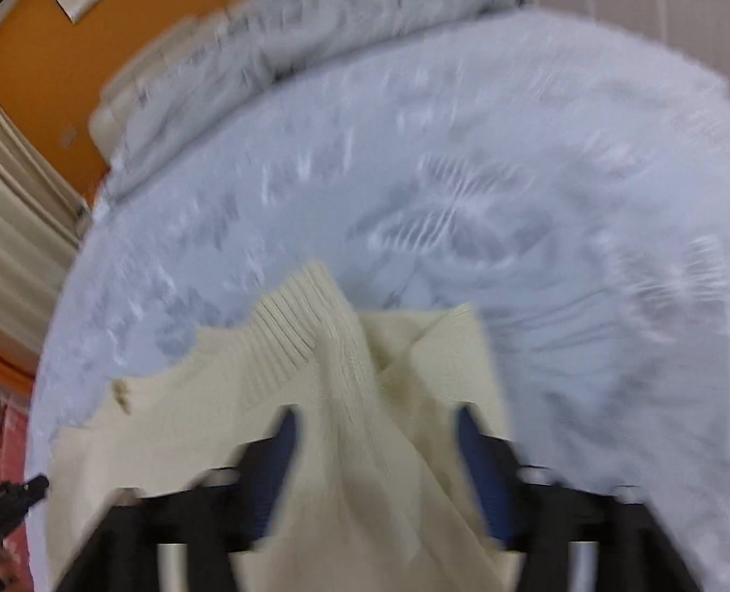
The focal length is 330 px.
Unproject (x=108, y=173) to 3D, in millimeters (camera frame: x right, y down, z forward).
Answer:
(-1318, -674, 1271)

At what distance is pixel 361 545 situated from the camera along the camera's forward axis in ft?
0.40

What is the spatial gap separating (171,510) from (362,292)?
0.19m

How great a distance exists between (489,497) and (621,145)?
33.1cm

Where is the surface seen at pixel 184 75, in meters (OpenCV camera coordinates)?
(-0.678, -0.854, 0.926)

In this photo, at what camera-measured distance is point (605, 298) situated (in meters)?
0.16

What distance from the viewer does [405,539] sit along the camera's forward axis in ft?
0.38

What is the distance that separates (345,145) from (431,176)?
0.483 feet

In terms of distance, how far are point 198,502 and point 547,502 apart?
8.2 centimetres

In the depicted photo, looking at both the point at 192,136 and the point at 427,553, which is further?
the point at 192,136

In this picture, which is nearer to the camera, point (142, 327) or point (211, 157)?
point (142, 327)

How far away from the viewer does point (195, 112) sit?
75.6cm

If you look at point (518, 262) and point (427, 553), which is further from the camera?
point (518, 262)

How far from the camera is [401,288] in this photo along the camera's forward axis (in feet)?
0.73

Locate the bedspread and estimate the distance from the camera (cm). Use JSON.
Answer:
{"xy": [592, 237], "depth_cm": 18.9}

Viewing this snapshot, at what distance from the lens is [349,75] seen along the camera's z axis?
23.35 inches

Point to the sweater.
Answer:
(354, 399)

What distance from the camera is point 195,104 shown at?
2.552ft

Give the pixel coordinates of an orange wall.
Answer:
[25, 48]

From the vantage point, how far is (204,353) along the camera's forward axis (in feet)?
0.83
